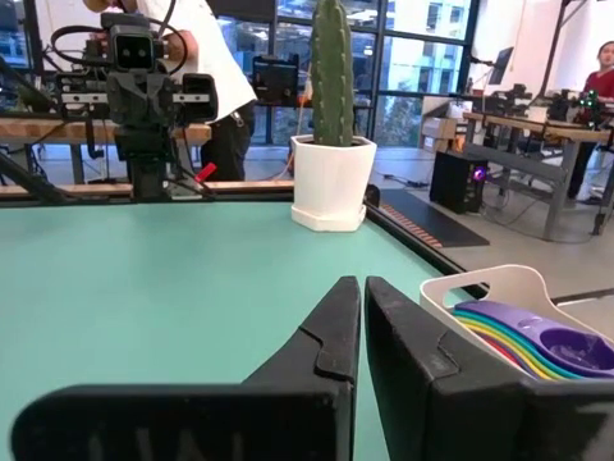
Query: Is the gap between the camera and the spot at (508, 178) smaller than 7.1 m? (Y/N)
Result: Y.
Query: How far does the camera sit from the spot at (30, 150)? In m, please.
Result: About 1.73 m from the camera.
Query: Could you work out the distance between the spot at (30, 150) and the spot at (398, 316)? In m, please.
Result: roughly 2.02 m
